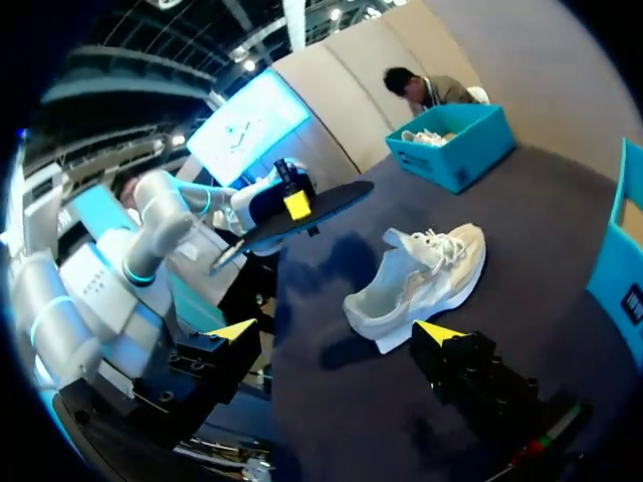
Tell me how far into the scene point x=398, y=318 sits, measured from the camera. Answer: 292 mm
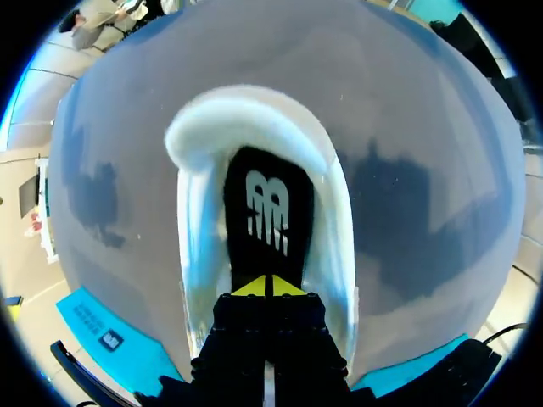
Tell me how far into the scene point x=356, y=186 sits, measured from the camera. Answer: 148 mm
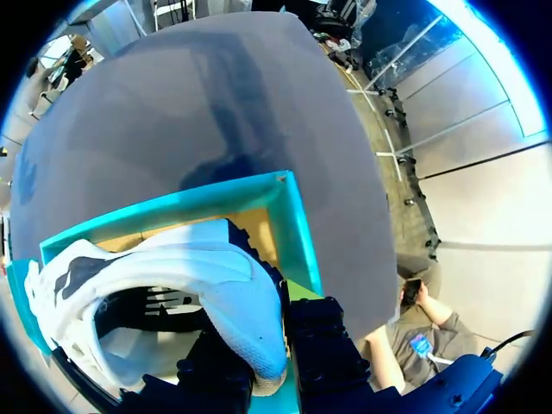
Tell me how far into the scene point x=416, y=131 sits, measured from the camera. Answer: 1146 mm
